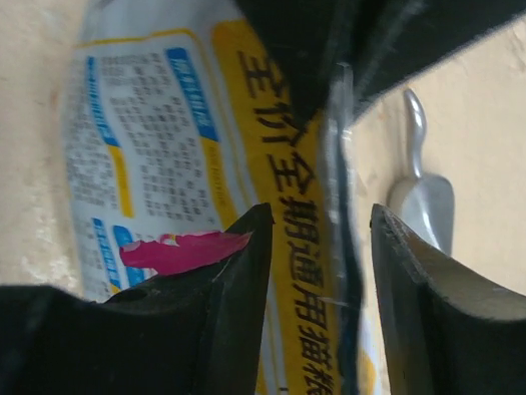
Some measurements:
In which lateral direction, left or right, does the bag @ (152, 135) sit relative to the gripper? Left
Question for the scene: gripper goes 2 centimetres ahead in its facing direction — is the bag @ (152, 135) still beyond it? Yes
